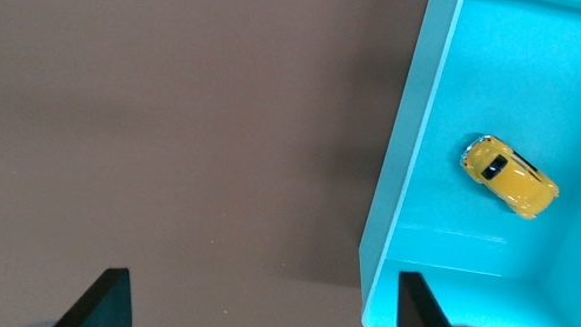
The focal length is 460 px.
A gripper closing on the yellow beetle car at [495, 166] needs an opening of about 43 mm.
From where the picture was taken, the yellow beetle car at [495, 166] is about 431 mm away.
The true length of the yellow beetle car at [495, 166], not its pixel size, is 92 mm.
